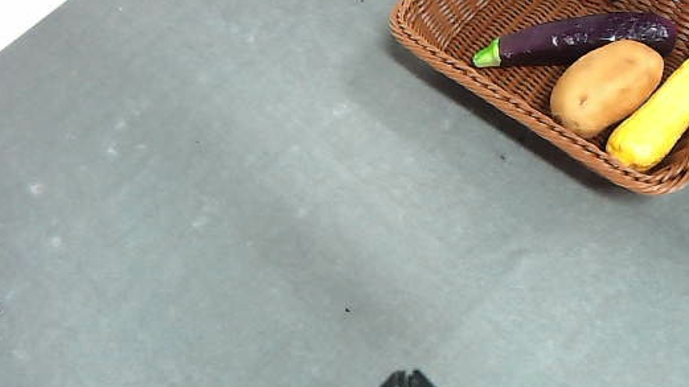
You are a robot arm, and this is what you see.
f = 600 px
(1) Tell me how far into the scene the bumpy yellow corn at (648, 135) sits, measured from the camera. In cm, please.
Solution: Roughly 45.0 centimeters
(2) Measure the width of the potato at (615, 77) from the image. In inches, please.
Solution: Roughly 2.4 inches
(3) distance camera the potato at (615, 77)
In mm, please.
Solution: Roughly 470 millimeters
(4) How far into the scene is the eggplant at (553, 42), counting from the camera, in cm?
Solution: Roughly 51.8 centimeters
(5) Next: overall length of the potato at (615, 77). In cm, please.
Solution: Roughly 9.2 centimeters
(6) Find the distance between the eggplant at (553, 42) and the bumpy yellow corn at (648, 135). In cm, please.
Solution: Roughly 12.9 centimeters
